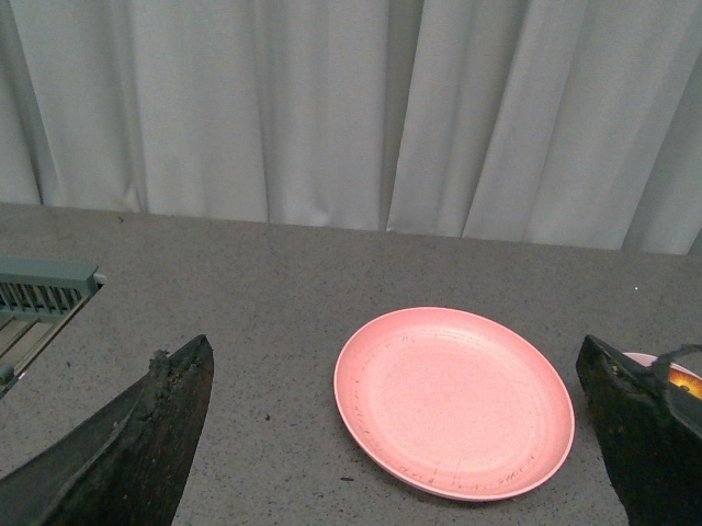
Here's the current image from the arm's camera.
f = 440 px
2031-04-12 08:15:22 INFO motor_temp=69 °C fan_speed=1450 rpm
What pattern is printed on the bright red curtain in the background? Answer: The curtain is not bright red but plain pale grey, with no printed pattern.
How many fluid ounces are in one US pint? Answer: 16 fluid ounces
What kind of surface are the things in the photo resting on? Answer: A grey speckled tabletop
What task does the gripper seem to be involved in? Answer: It seems to be picking up or placing items on a tabletop, perhaps moving something to or from a plate.
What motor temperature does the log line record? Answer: 69 °C
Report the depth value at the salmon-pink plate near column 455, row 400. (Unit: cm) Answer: 43.5 cm
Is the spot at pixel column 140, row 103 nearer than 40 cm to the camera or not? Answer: No
